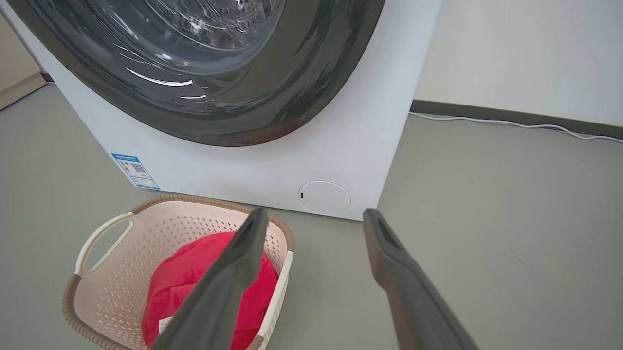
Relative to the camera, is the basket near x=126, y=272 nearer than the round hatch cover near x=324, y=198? yes
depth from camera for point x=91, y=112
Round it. 0.46 m
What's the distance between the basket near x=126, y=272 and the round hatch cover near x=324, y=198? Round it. 0.40 m
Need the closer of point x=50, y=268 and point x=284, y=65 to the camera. point x=284, y=65
